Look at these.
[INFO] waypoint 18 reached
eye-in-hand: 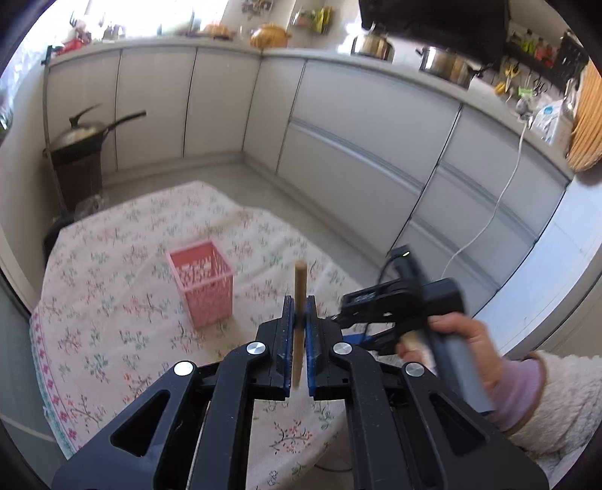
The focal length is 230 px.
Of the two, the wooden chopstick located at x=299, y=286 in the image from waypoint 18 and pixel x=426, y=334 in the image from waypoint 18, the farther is pixel x=426, y=334 in the image from waypoint 18.
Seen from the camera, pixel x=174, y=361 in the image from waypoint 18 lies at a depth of 25.8 cm.
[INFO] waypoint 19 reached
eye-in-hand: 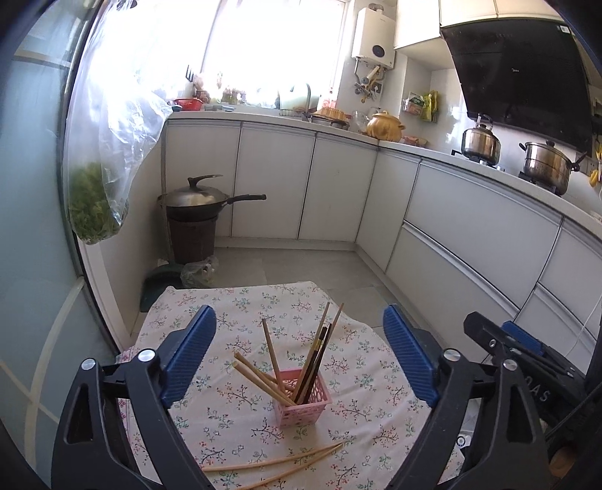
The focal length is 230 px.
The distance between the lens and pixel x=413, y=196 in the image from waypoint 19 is 100.5 cm.
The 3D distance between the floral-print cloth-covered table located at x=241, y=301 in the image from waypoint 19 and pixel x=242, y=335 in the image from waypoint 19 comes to 11.4 cm.
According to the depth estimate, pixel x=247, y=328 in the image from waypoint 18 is 33.5 cm from the camera.
